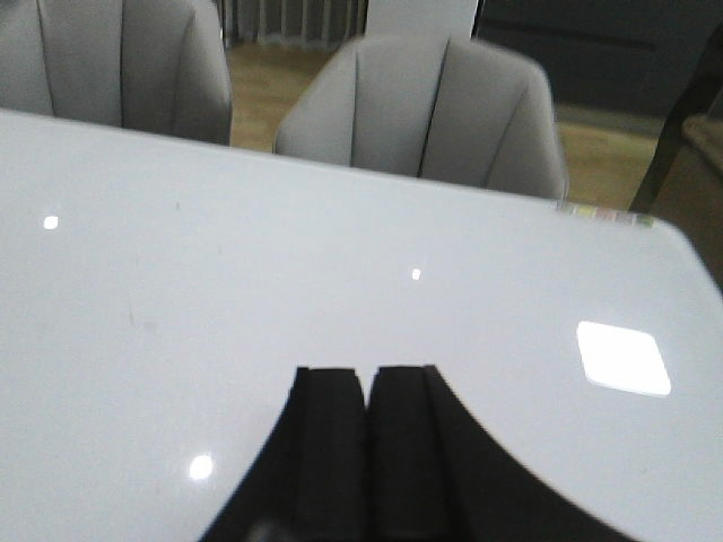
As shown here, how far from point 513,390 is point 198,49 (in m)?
0.839

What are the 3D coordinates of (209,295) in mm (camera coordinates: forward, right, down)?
(569, -151, 38)

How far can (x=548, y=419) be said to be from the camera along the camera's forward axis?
49.3 centimetres

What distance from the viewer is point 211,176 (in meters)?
0.760

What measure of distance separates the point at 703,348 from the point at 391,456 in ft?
2.064

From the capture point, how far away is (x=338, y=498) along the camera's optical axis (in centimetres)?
7.4

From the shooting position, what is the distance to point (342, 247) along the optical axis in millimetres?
662

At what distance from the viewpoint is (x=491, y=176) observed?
3.016 feet

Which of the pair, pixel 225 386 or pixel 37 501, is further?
pixel 225 386

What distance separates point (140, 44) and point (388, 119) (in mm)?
513

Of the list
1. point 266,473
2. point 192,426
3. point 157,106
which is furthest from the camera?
point 157,106

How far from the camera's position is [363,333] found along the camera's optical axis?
55.0cm

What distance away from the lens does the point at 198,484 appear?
1.330 feet

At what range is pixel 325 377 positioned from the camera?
4.19 inches

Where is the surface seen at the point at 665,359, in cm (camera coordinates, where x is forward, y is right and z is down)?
(57.5, 31.5, 10.4)

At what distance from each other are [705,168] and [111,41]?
1.407 meters

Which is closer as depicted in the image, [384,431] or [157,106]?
[384,431]

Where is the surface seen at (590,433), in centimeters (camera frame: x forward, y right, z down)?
(48.8, 20.2, 15.2)

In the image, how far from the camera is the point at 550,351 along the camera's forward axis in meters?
0.563

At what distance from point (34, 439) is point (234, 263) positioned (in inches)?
10.11

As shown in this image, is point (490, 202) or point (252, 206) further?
point (490, 202)

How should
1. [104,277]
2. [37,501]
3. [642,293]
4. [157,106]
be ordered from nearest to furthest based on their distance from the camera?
[37,501] → [104,277] → [642,293] → [157,106]

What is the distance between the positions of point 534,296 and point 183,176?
0.476m
